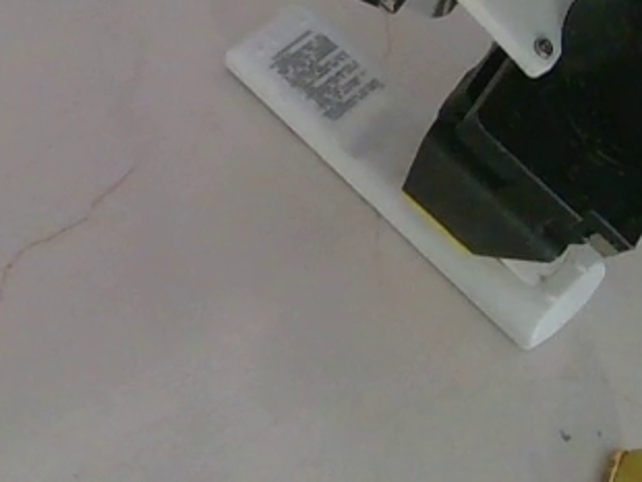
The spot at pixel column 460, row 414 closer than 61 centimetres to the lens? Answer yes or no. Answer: yes
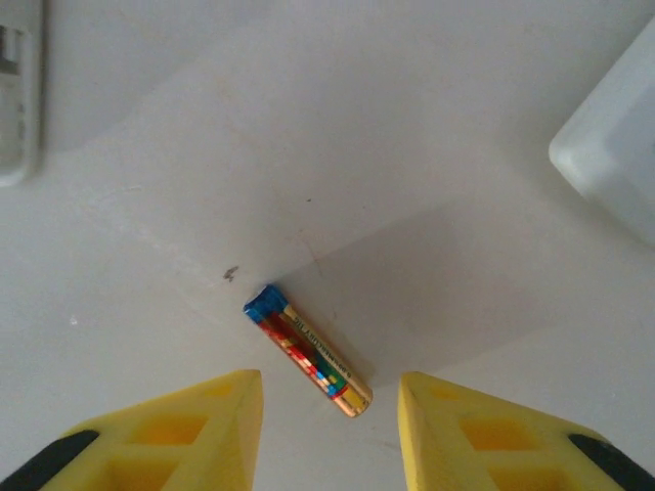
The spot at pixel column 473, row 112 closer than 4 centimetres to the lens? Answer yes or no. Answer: no
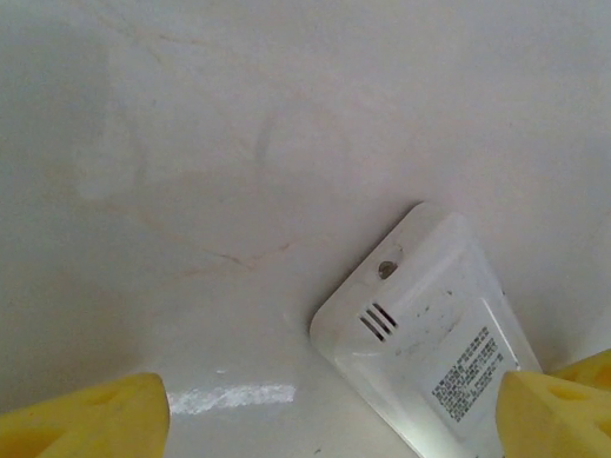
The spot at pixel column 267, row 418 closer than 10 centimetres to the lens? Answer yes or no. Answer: no
